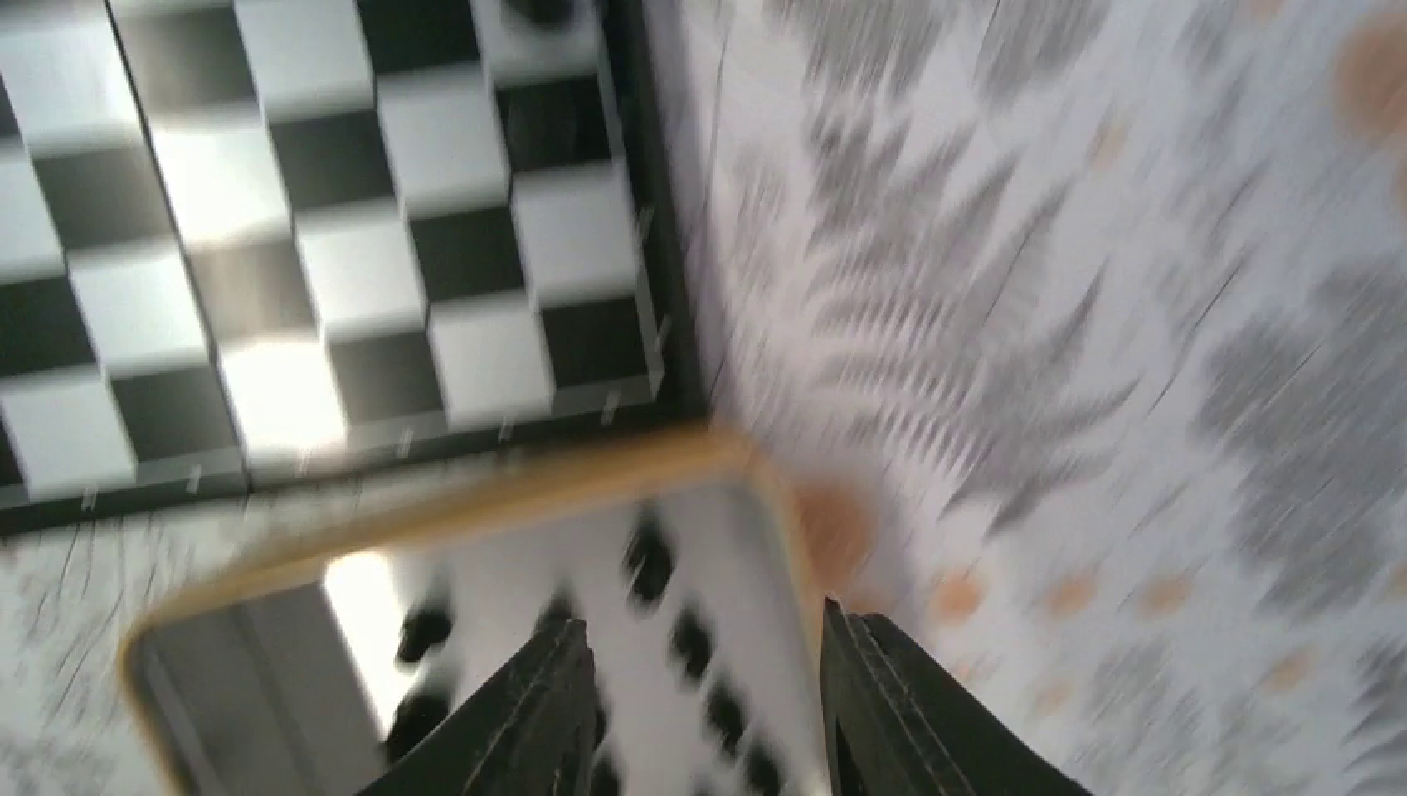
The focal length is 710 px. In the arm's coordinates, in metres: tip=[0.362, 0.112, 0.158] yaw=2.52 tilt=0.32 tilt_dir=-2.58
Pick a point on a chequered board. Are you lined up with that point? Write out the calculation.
Chequered board: at (324, 274)
Where the gripper would land: (682, 484)
Gap right in the image ≈ -0.102 m
Gap up in the image ≈ 0.056 m
Image right, in the arm's axes = (cos(yaw), sin(yaw)) = (cos(2.52), sin(2.52)) = (-0.813, 0.582)
Image up, in the arm's axes = (-sin(yaw), cos(yaw)) = (-0.582, -0.813)
Move = gap right * image right + gap up * image up = -0.102 * (-0.813, 0.582) + 0.056 * (-0.582, -0.813) = (0.050, -0.105) m
Target = tip + move = (0.362, 0.112) + (0.050, -0.105) = (0.412, 0.007) m
Length of the move = sqrt(0.050^2 + (-0.105)^2) = 0.116 m
Lined up (within 0.02 m)? 0.116 >= 0.02, so no
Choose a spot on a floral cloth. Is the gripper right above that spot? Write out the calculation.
Floral cloth: at (1042, 206)
Where the gripper would land: (682, 484)
Gap right in the image ≈ 0.121 m
Gap up in the image ≈ 0.076 m
Image right, in the arm's axes = (cos(yaw), sin(yaw)) = (cos(2.52), sin(2.52)) = (-0.813, 0.582)
Image up, in the arm's axes = (-sin(yaw), cos(yaw)) = (-0.582, -0.813)
Move = gap right * image right + gap up * image up = 0.121 * (-0.813, 0.582) + 0.076 * (-0.582, -0.813) = (-0.143, 0.009) m
Target = tip + move = (0.362, 0.112) + (-0.143, 0.009) = (0.219, 0.121) m
Length of the move = sqrt((-0.143)^2 + 0.009^2) = 0.143 m
Lined up (within 0.02 m)? 0.143 >= 0.02, so no
